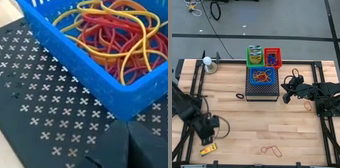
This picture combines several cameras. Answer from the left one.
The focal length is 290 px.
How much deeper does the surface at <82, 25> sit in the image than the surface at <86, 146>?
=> 7.6 cm
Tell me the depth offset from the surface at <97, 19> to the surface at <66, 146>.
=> -3.4 cm
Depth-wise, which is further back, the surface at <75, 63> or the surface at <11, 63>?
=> The surface at <11, 63>
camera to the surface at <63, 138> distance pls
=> 21.2 cm
